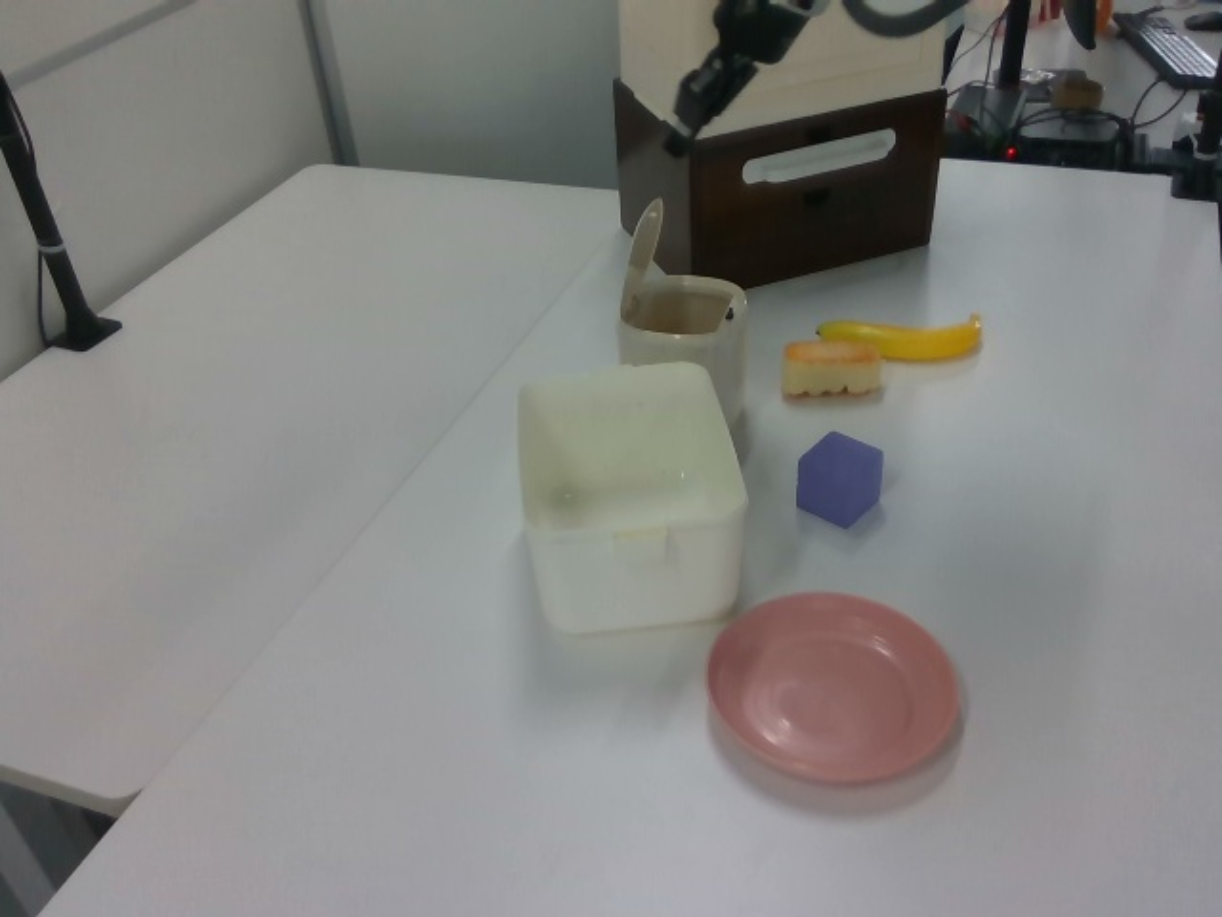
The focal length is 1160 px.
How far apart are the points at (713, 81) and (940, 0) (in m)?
0.247
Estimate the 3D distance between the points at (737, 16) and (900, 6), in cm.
18.7
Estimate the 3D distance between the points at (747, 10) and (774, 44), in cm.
3.8
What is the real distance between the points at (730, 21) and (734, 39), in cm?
1.4
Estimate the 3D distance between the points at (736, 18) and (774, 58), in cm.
5.0
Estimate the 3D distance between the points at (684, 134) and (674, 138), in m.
0.011
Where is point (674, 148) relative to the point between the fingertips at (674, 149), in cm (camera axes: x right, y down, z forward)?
-0.1, 0.2, -1.6
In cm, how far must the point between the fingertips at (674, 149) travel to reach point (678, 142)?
2.2
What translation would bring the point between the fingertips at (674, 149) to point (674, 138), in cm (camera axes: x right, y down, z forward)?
-0.1, -0.5, -2.1
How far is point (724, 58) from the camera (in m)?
1.016
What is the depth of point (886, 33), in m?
0.879
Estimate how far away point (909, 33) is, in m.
0.869
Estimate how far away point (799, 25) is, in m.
0.998
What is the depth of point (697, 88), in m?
1.018
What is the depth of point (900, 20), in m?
0.856
